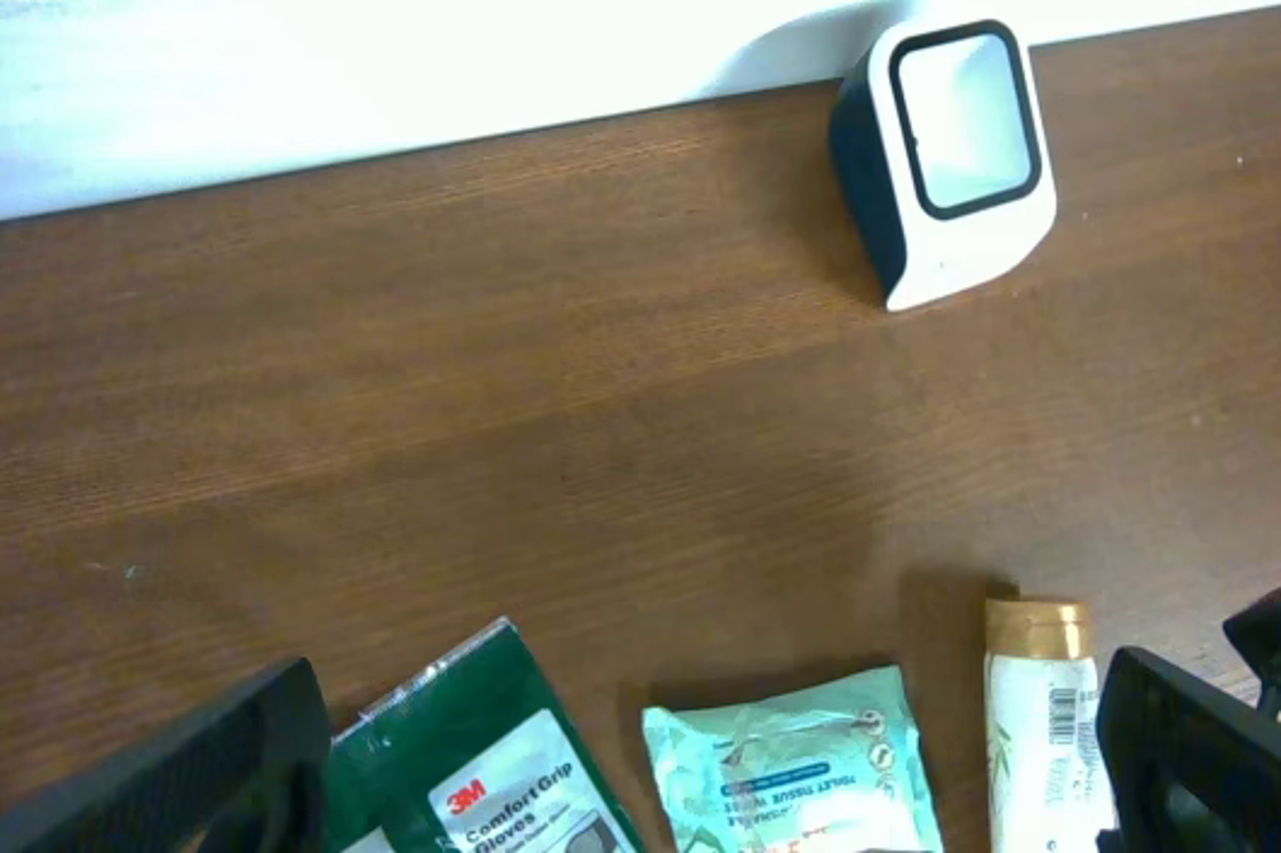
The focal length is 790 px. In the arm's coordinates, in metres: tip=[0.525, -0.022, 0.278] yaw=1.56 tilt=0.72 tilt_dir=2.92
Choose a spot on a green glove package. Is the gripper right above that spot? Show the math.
Green glove package: at (789, 772)
Going straight down, the gripper lands at: (603, 632)
Gap right in the image ≈ 0.082 m
Gap up in the image ≈ -0.057 m
Image right, in the arm's axes = (cos(yaw), sin(yaw)) = (cos(1.56), sin(1.56)) = (0.011, 1.000)
Image up, in the arm's axes = (-sin(yaw), cos(yaw)) = (-1.000, 0.011)
Move = gap right · image right + gap up · image up = 0.082 · (0.011, 1.000) + (-0.057) · (-1.000, 0.011) = (0.058, 0.081) m
Target = tip + move = (0.525, -0.022) + (0.058, 0.081) = (0.583, 0.059) m
Distance to move = √(0.058² + 0.081²) = 0.100 m
Lined up (within 0.02 m)? 0.100 ≥ 0.02, so no
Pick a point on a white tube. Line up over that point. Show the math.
White tube: at (1050, 793)
Going straight down, the gripper lands at: (603, 632)
Gap right in the image ≈ 0.204 m
Gap up in the image ≈ -0.070 m
Image right, in the arm's axes = (cos(yaw), sin(yaw)) = (cos(1.56), sin(1.56)) = (0.011, 1.000)
Image up, in the arm's axes = (-sin(yaw), cos(yaw)) = (-1.000, 0.011)
Move = gap right · image right + gap up · image up = 0.204 · (0.011, 1.000) + (-0.070) · (-1.000, 0.011) = (0.072, 0.203) m
Target = tip + move = (0.525, -0.022) + (0.072, 0.203) = (0.597, 0.181) m
Distance to move = √(0.072² + 0.203²) = 0.215 m
Lined up before moving (within 0.02 m)? 0.215 ≥ 0.02, so no
